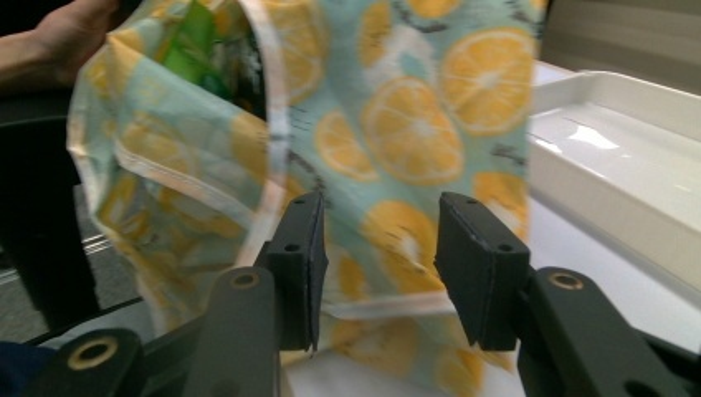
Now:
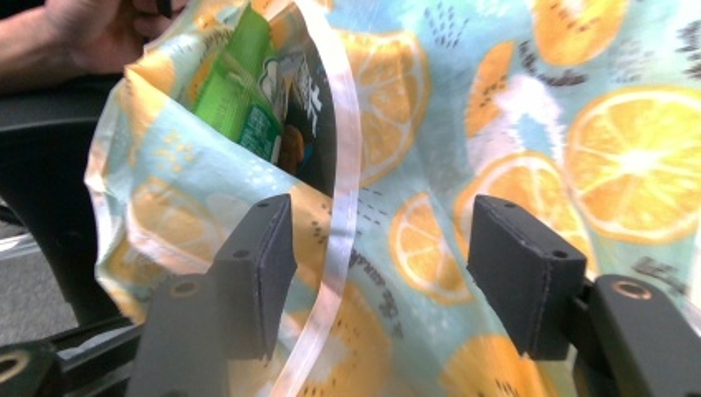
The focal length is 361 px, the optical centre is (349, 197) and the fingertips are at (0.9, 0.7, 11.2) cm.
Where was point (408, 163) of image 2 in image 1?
[322, 88]
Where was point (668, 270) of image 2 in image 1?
[511, 149]
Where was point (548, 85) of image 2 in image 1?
[421, 32]
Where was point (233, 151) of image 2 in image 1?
[194, 90]
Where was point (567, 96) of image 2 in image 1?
[436, 40]
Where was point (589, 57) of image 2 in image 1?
[447, 11]
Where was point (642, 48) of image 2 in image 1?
[483, 4]
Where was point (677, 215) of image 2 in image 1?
[512, 112]
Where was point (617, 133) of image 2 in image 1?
[473, 63]
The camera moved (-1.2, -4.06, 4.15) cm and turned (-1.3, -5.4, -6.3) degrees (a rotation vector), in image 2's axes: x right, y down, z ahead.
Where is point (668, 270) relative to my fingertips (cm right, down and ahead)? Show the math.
Same point in image 1: (511, 149)
Lens distortion: small
With the camera's turn undone = (511, 149) rotated by (1.3, 5.4, 6.3) degrees = (559, 159)
Shift in y = 159 - 270 = -111 px
Pixels from centre = 159 - 197 = -38 px
Depth = (focal length · move down - pixels from centre · move ahead) / shift = (361 · (-4.06) - (-38) · 4.15) / (-111) = (-1465.66 - (-157.7)) / (-111) = -1307.96 / (-111) = 11.8 cm
Right of the camera ≈ 10.6 cm
Down from the camera ≈ 2.4 cm
From the fingertips = (right, down, depth) - fingertips = (10.6, 2.4, 11.8) - (0.9, 0.7, 11.2) = (9.7, 1.7, 0.6) cm
Is that point where the fingertips would close? no
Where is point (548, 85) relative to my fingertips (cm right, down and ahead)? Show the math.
Same point in image 1: (421, 32)
Lens distortion: small
With the camera's turn undone = (421, 32) rotated by (1.3, 5.4, 6.3) degrees = (477, 29)
Shift in x = 477 - 548 = -71 px
Pixels from centre = 477 - 349 = 128 px
Depth = (focal length · move right - pixels from centre · move ahead) / shift = (361 · (-1.2) - 128 · 4.15) / (-71) = (-433.2 - 531.2) / (-71) = -964.4 / (-71) = 13.6 cm
Right of the camera = (x - centre x) · depth / focal length = (548 - 349) · 13.6 / 361 = 7.5 cm
Down from the camera = (y - centre y) · depth / focal length = (85 - 197) · 13.6 / 361 = -4.2 cm
From the fingertips = (right, down, depth) - fingertips = (7.5, -4.2, 13.6) - (0.9, 0.7, 11.2) = (6.6, -4.9, 2.4) cm
Is that point where the fingertips would close? no
